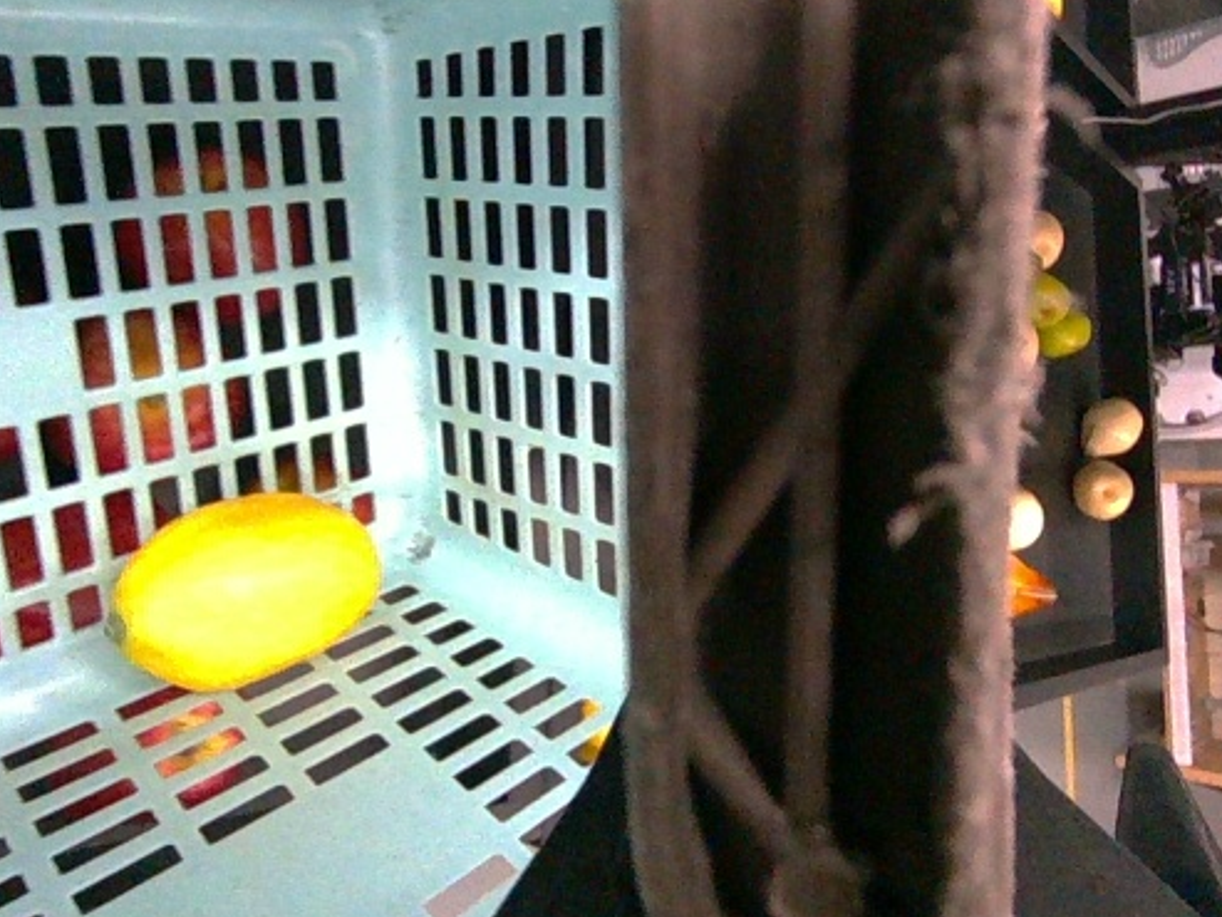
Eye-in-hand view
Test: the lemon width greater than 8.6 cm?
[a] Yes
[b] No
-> [b] No
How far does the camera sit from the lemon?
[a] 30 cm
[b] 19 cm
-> [a] 30 cm
